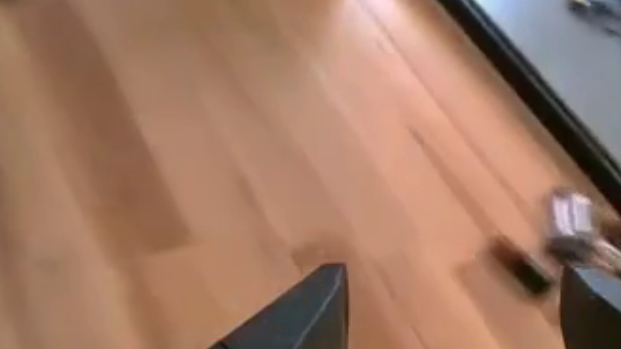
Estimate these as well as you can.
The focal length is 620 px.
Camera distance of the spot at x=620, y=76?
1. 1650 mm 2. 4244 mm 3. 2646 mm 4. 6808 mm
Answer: 3
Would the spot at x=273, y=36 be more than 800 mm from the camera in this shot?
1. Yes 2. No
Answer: 2
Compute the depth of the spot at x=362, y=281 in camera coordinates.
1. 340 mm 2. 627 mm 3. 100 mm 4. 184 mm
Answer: 1
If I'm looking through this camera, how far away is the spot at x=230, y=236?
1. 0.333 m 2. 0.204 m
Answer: 1
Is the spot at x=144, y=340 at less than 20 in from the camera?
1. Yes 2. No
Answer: 1
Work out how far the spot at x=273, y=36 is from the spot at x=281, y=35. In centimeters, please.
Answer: 0.7 cm
